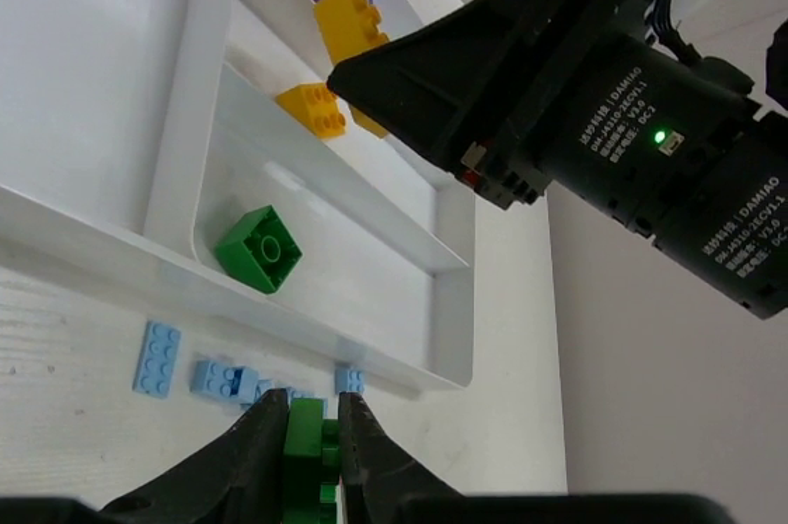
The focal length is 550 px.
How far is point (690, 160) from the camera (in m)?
0.184
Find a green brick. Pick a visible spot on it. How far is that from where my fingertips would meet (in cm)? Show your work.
Where the fingertips would meet: at (320, 402), depth ≈ 14.9 cm
Green brick: at (260, 254), depth ≈ 26.5 cm
Ahead = object depth - fingertip depth = 26.5 - 14.9 = 11.6 cm
Right of the fingertips ≈ -3.4 cm
Down from the fingertips ≈ -5.9 cm
Straight-line distance = √(ahead² + right² + down²) = √(11.6² + (-3.4)² + (-5.9)²) = 13.5 cm
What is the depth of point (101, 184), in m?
0.228
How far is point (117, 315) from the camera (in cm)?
23.0
